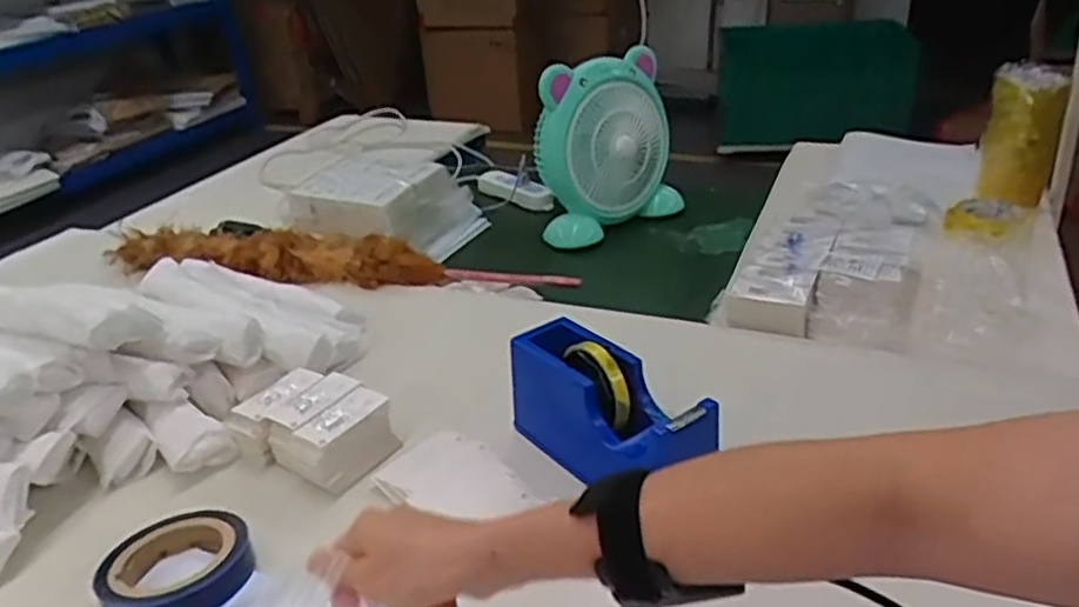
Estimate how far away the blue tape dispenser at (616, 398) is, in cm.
71.0
